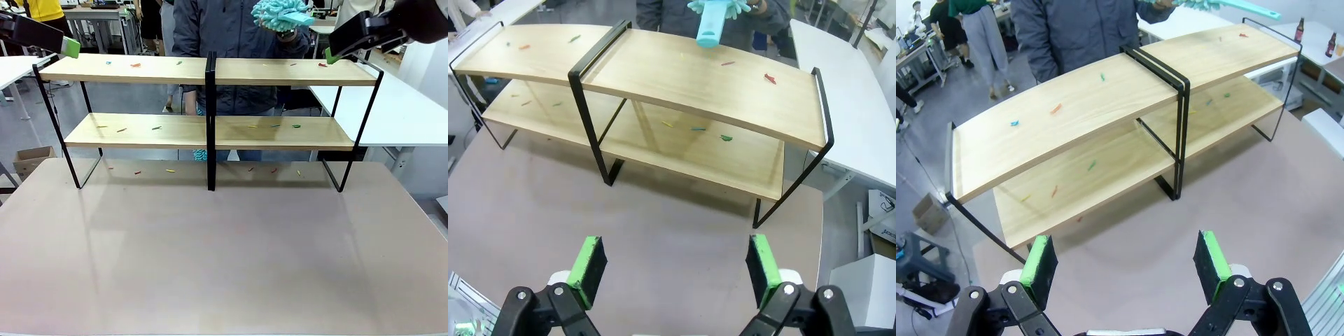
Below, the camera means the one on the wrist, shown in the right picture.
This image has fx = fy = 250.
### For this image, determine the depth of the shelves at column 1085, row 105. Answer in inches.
About 16.4 inches

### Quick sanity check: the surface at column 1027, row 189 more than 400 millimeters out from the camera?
Yes

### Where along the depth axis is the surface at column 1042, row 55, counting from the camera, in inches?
About 26.9 inches

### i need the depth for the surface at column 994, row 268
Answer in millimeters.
About 596 millimeters

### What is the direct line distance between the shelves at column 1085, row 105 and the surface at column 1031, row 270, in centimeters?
About 35.1 centimeters

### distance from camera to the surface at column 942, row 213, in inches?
About 65.1 inches

